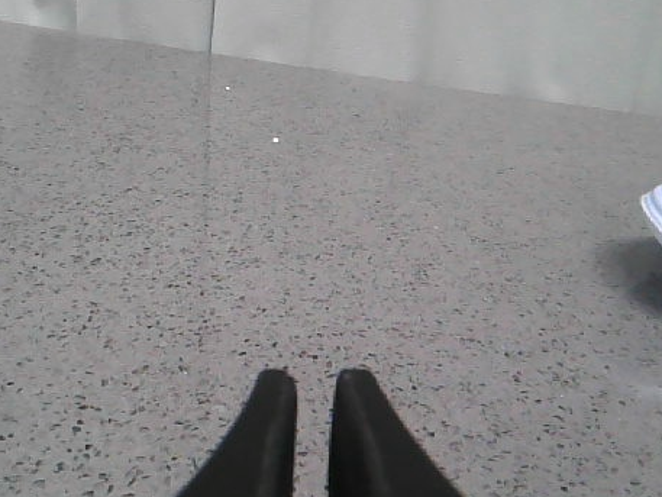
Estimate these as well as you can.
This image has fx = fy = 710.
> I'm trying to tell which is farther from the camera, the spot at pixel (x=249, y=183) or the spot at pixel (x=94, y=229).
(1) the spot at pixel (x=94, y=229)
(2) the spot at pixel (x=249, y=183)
(2) the spot at pixel (x=249, y=183)
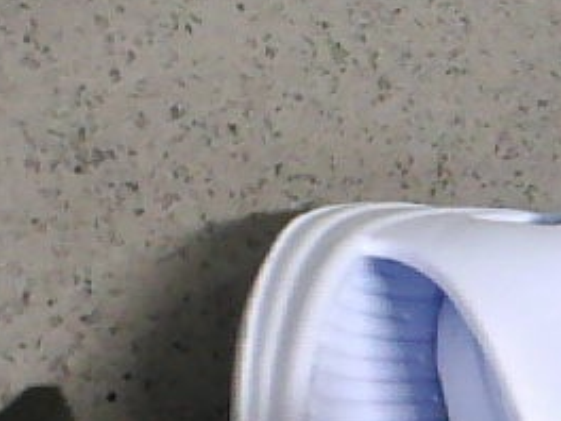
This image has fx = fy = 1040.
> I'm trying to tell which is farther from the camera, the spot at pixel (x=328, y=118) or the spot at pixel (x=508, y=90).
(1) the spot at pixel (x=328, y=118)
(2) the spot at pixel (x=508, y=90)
(2) the spot at pixel (x=508, y=90)
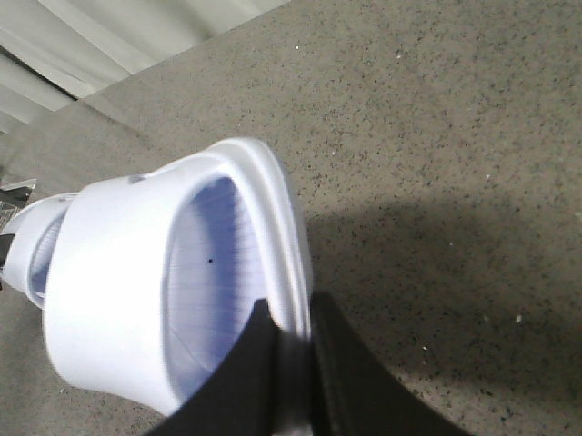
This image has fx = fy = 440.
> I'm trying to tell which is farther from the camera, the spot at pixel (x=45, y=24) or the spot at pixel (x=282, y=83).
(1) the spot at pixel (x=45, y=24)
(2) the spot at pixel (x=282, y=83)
(1) the spot at pixel (x=45, y=24)
